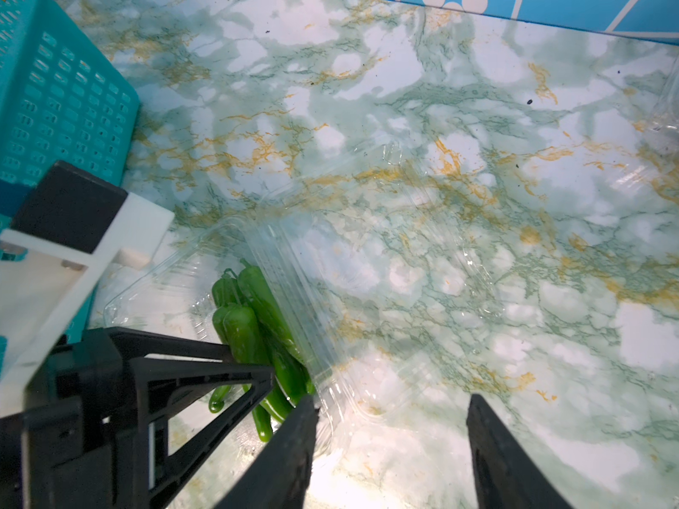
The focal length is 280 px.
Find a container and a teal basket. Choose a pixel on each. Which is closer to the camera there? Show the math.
Container: pixel (352, 239), depth ≈ 24.7 cm
Teal basket: pixel (49, 104), depth ≈ 22.2 cm
Depths: 22.2 < 24.7
Closer: teal basket
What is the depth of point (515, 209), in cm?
23.3
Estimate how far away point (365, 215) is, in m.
0.25
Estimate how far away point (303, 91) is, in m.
0.28
